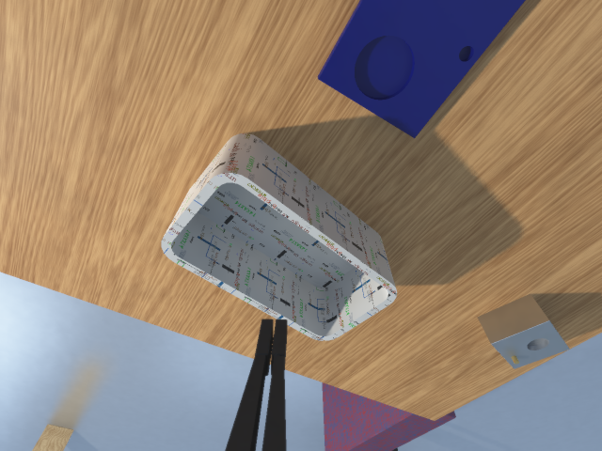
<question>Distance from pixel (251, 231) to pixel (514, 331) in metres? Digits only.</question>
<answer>0.320</answer>
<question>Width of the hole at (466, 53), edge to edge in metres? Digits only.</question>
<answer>0.010</answer>
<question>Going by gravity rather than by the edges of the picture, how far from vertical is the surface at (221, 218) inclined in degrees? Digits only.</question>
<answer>90</answer>
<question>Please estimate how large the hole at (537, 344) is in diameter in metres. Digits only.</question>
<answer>0.024</answer>
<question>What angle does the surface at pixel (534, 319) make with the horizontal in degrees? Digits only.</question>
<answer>89</answer>
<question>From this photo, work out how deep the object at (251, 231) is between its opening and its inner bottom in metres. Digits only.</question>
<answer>0.065</answer>
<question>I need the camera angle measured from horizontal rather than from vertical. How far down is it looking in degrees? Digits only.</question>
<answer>54</answer>
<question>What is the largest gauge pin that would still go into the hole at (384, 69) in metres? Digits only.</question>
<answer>0.044</answer>
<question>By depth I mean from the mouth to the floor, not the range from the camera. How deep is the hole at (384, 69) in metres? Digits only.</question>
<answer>0.006</answer>
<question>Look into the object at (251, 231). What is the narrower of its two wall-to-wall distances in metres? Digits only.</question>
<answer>0.088</answer>
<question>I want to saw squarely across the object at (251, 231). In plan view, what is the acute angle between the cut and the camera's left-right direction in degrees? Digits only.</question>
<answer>49</answer>
